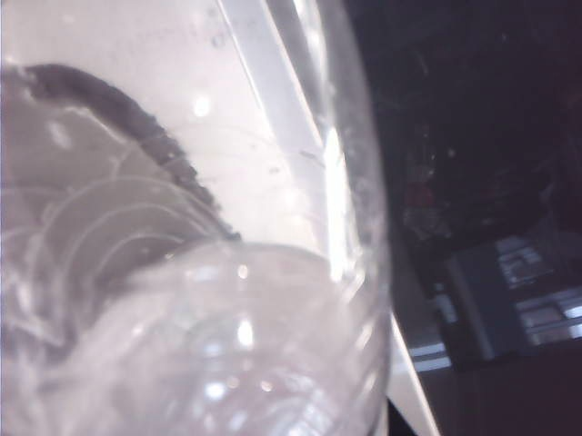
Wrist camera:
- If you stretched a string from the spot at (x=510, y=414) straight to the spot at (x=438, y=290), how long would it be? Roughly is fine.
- 19 centimeters
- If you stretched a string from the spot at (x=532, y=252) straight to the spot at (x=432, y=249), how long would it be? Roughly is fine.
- 11 centimeters
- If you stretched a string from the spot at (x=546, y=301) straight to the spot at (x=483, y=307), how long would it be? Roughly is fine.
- 7 centimeters
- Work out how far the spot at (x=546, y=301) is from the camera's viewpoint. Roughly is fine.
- 48 centimeters
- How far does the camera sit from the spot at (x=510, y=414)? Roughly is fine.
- 52 centimeters
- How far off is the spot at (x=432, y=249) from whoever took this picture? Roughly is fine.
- 51 centimeters
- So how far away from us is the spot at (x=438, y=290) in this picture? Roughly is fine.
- 51 centimeters
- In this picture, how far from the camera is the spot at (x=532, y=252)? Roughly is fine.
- 47 centimeters
